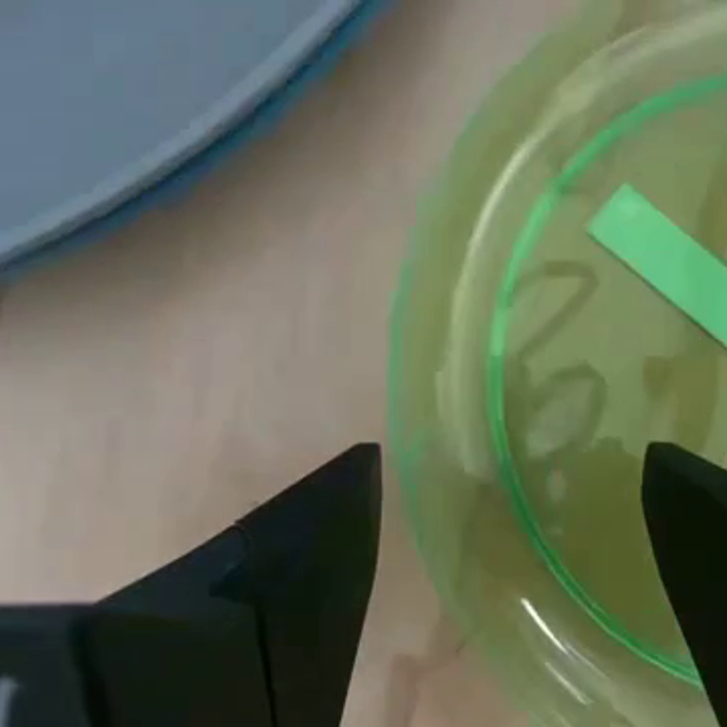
> Suppose you drive the end effector forward by 0.009 metres. Would you still come up short of the large grey plate at x=1, y=112? (Y/N)
Y
> How far is the large grey plate at x=1, y=112 displaced sideways from the gripper fingers, in metres?
left 0.087 metres
> In the wrist cam view, is the large grey plate at x=1, y=112 up or down from where the gripper points, and by how much, in metres?
up 0.059 metres
